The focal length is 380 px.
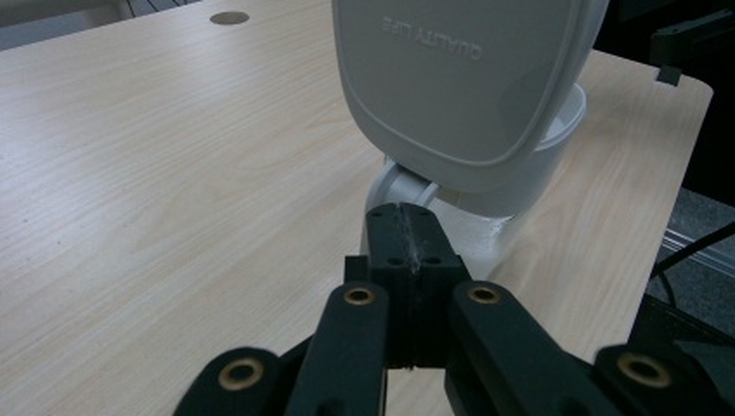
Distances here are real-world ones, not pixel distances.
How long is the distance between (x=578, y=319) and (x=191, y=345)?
20.4 centimetres

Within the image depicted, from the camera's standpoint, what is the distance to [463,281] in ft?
0.265

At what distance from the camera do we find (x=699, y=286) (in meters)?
0.950

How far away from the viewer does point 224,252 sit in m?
0.227

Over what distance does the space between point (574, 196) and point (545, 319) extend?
11.3 centimetres

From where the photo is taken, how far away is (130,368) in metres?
0.177

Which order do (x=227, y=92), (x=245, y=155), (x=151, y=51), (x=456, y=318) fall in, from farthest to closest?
(x=151, y=51), (x=227, y=92), (x=245, y=155), (x=456, y=318)

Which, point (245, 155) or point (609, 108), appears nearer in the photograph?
point (245, 155)

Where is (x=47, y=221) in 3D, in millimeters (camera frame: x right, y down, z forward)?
(-203, 8, 236)

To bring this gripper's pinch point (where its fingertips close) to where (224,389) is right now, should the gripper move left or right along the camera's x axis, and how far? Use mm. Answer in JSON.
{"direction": "left", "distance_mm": 30}

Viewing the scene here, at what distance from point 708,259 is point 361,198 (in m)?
1.188

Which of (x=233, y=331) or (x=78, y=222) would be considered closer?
(x=233, y=331)

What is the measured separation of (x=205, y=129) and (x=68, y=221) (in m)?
0.119

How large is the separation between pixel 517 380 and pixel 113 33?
54.8cm

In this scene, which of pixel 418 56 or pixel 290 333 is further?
pixel 290 333

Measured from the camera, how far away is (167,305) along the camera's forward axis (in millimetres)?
200

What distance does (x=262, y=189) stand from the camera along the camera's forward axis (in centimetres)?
26.6

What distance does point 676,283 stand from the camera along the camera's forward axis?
952 mm

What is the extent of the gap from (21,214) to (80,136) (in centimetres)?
8.6

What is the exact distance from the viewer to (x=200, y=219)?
0.244 meters

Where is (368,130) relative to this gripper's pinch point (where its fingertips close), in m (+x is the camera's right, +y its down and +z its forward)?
(-0.009, -0.037, 0.030)

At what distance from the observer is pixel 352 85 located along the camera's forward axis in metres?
0.136

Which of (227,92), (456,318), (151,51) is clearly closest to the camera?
(456,318)

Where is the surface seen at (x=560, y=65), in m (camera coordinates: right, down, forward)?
(0.046, -0.034, 0.090)

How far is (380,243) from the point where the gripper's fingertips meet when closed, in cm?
2.4

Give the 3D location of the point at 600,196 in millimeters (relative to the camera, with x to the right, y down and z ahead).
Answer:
(173, -9, 277)

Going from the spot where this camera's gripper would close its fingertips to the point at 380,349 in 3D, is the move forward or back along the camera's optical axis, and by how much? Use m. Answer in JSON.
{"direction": "back", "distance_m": 0.054}
